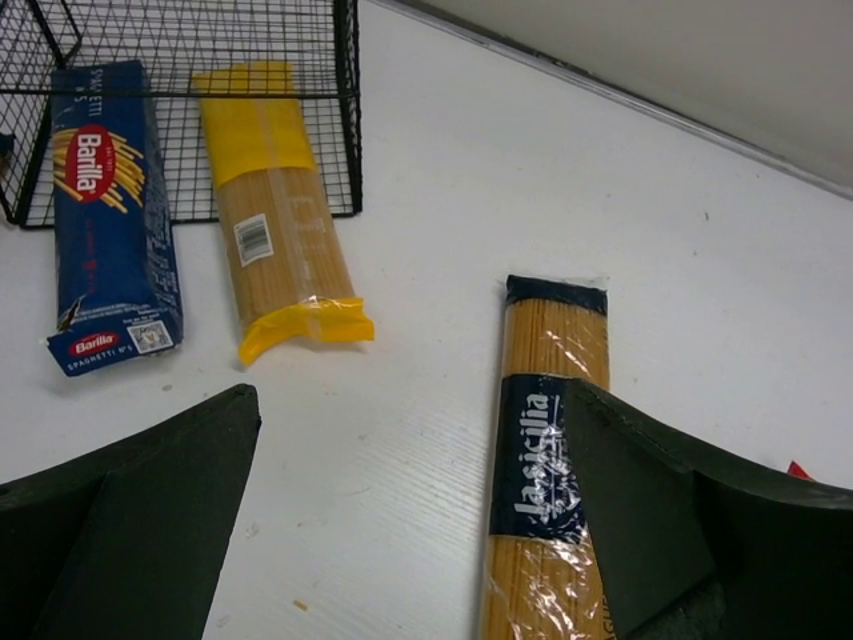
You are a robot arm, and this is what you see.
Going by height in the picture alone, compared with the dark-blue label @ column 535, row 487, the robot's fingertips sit higher.
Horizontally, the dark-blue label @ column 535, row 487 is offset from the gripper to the right.
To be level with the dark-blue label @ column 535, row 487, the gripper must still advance 1.7 inches.
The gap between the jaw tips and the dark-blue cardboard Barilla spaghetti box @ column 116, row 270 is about 9.9 inches.
